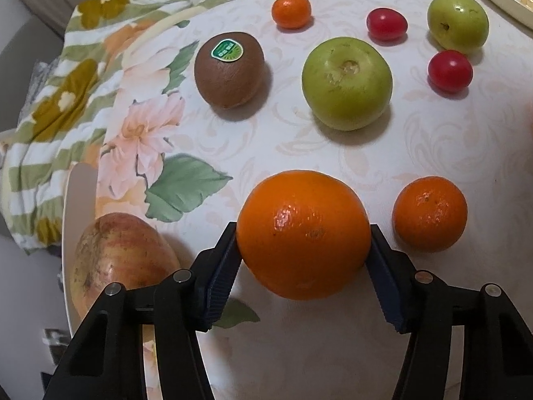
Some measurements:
camera to the big orange at (302, 230) distance pls
Roughly is fine. 3 in
distance from camera to the kiwi? Roughly is fine. 6 in
What's the 3D distance the kiwi at (228, 70) to the big orange at (302, 230)? Roughly is fine. 4 in
Grasp planning: width of the big orange at (302, 230)? Roughly is fine. 2 in
